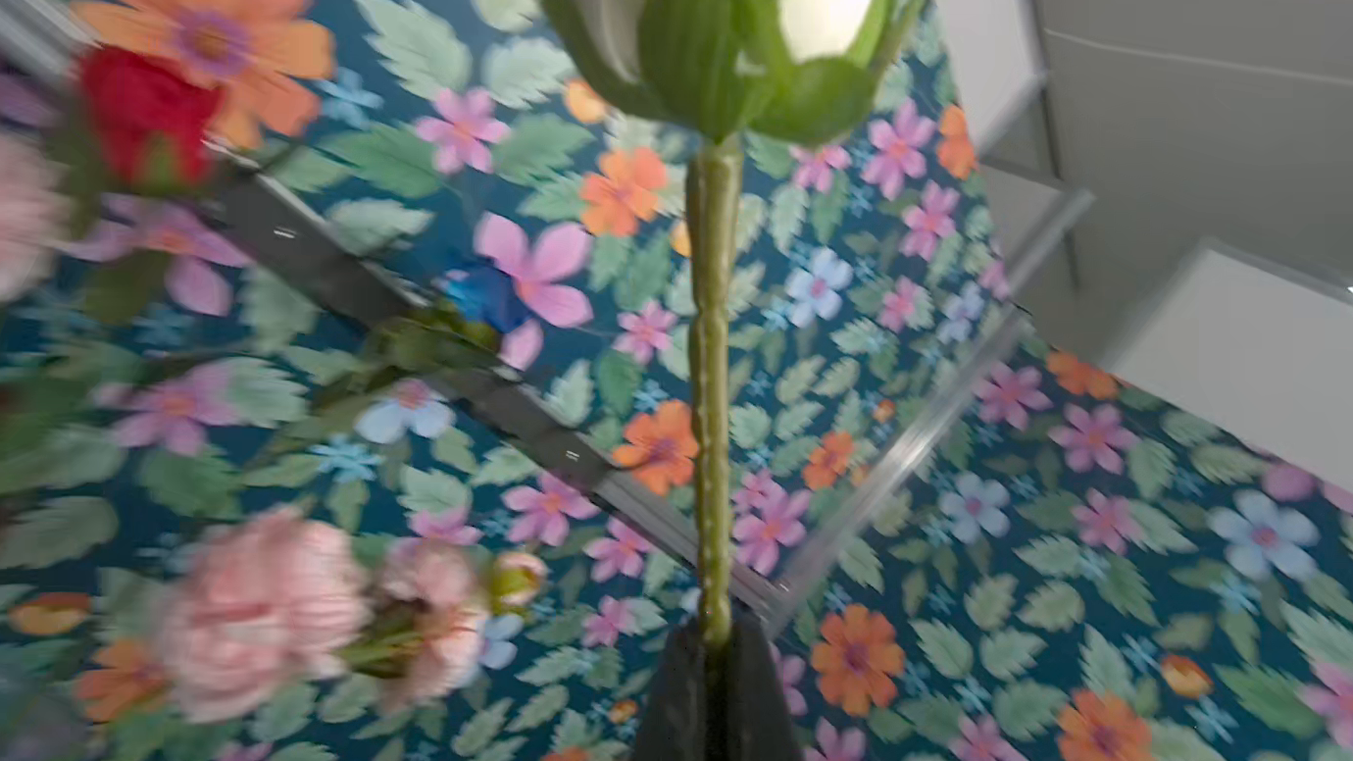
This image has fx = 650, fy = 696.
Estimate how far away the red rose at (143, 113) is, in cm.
26.8
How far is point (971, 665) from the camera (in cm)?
77.5
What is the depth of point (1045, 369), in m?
0.942
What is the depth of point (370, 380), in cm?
36.6
